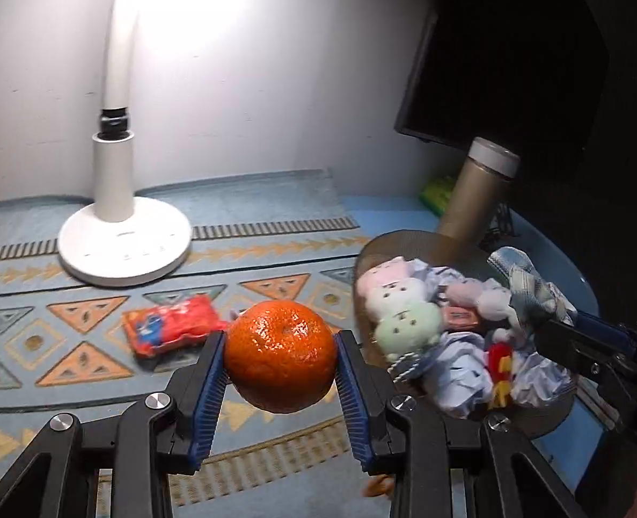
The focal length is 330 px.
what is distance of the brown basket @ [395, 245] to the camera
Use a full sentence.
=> The brown basket @ [395, 245] lies at roughly 0.361 metres from the camera.
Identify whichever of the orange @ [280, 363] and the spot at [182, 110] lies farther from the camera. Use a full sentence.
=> Comparing the orange @ [280, 363] with the spot at [182, 110], the object at greater depth is the spot at [182, 110].
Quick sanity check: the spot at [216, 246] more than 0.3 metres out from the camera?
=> Yes
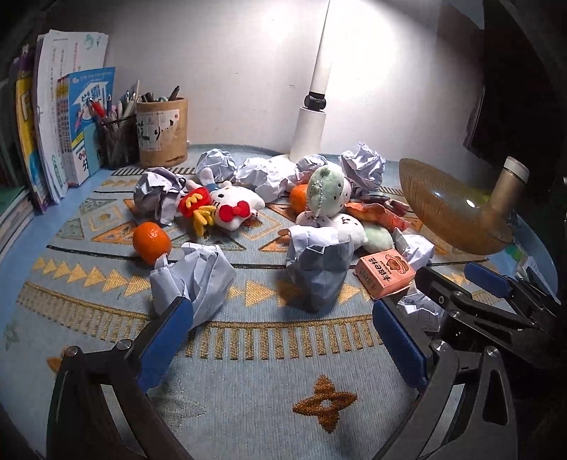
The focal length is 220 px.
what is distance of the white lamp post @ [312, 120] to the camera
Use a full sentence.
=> The white lamp post @ [312, 120] lies at roughly 0.316 metres from the camera.
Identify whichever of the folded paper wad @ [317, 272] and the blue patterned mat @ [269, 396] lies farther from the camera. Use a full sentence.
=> Comparing the folded paper wad @ [317, 272] with the blue patterned mat @ [269, 396], the object at greater depth is the folded paper wad.
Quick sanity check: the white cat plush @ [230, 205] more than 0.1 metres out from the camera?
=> Yes
